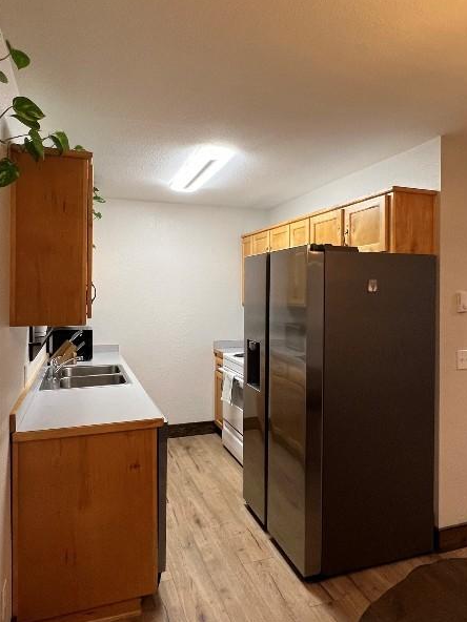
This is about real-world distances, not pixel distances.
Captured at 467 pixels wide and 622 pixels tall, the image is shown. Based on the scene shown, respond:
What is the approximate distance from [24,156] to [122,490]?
1.53m

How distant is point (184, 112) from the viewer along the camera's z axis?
2099 mm

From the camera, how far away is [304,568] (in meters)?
2.17

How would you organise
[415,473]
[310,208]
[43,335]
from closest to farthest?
[415,473] < [43,335] < [310,208]

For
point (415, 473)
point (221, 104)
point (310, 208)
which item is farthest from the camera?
point (310, 208)

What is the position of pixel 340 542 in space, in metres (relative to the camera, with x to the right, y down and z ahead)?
(0.56, 1.22, 2.22)

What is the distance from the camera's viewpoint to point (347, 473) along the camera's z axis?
2217 mm

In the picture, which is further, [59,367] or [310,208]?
[310,208]

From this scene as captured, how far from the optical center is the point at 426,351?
7.80 feet

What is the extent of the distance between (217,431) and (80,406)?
2510 mm

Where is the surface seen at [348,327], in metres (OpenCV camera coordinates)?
(0.61, 0.08, 2.19)

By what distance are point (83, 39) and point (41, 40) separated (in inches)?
6.3

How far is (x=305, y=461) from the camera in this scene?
86.5 inches

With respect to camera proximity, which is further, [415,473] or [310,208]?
[310,208]

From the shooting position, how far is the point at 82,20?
1.38m

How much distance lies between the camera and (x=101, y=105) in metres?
2.02

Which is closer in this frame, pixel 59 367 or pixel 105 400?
pixel 105 400

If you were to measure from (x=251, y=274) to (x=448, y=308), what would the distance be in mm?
1243

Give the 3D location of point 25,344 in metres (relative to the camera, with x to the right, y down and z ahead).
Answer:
(-1.17, 0.18, 2.30)

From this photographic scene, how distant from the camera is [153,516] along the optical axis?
195 cm

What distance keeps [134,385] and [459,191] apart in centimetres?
234

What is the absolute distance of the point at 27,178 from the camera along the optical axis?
1693 mm

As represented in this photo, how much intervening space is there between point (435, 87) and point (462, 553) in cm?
255
